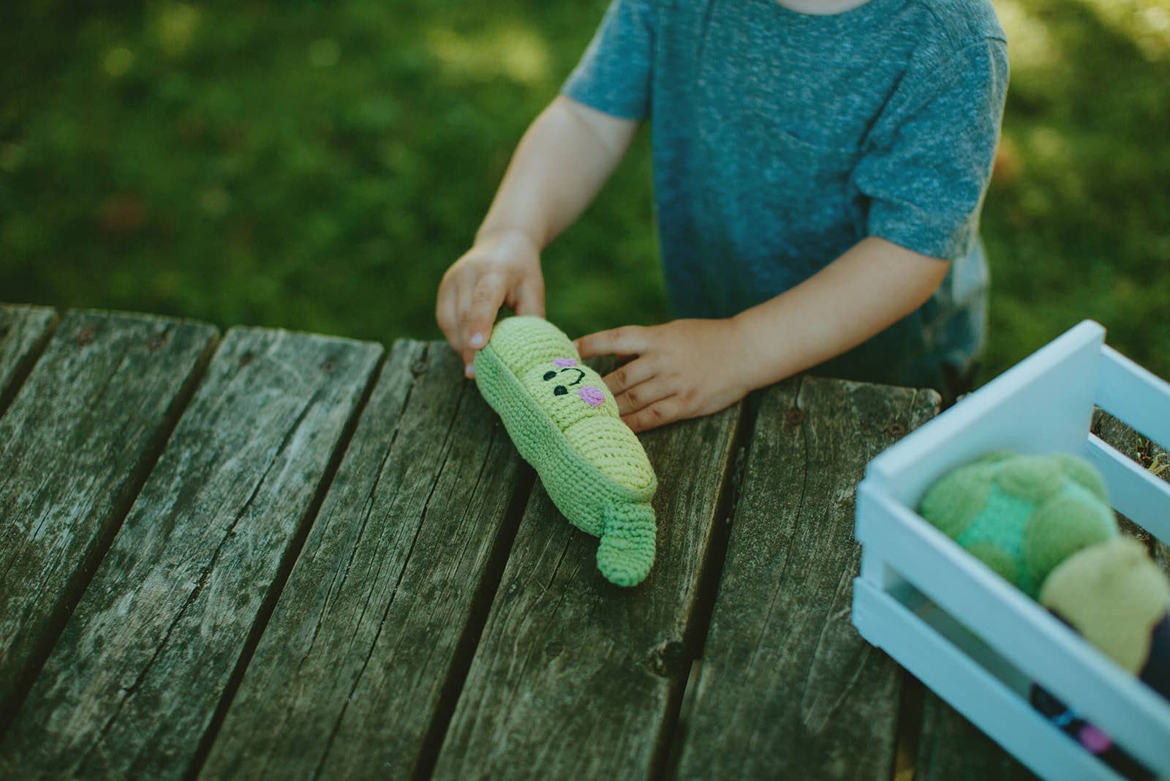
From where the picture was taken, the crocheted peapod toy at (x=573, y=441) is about 62.6 centimeters away.
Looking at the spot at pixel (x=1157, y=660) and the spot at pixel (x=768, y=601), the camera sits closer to the spot at pixel (x=1157, y=660).
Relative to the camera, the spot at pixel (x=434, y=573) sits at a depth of 64.3 centimeters.
